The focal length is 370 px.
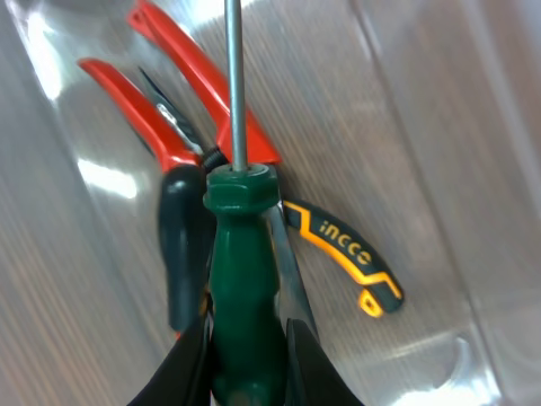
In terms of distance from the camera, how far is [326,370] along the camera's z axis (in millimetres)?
66

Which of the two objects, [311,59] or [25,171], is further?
[25,171]

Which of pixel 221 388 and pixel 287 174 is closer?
pixel 221 388

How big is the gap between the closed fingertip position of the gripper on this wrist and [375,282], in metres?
0.081

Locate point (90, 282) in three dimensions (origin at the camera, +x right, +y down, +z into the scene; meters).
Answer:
(-0.103, 0.046, 0.203)

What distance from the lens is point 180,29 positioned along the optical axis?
16.8 centimetres

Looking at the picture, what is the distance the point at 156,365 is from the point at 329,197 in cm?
13.6

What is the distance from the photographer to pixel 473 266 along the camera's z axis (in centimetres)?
17.2

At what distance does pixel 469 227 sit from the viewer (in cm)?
17.0

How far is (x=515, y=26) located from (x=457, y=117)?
0.042 meters

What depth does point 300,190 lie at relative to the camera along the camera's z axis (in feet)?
0.584

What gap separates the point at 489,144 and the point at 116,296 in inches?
7.94

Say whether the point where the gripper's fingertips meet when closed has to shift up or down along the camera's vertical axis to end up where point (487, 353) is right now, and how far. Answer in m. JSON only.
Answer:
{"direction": "down", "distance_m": 0.036}

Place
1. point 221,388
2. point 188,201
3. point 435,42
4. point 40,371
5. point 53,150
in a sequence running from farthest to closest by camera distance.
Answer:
point 40,371 > point 53,150 > point 435,42 > point 188,201 > point 221,388

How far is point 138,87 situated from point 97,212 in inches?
2.81

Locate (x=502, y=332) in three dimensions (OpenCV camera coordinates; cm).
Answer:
(10.7, 6.0, 17.4)

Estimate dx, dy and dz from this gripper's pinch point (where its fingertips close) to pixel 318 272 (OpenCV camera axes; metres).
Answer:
(0.029, 0.000, 0.088)

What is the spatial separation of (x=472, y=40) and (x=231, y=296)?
0.152m

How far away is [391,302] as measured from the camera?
0.519 feet

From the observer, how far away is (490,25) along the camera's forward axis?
0.514 ft

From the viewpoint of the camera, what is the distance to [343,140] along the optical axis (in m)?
0.172

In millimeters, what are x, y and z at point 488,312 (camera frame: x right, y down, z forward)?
(100, 51, 174)

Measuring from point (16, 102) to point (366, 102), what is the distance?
7.35 inches

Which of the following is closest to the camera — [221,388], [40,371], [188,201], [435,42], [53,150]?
[221,388]

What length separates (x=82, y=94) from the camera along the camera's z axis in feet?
0.613

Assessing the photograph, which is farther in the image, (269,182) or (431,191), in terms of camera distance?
(431,191)

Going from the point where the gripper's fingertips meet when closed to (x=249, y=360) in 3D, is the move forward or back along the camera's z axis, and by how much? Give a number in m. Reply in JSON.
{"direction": "back", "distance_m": 0.017}
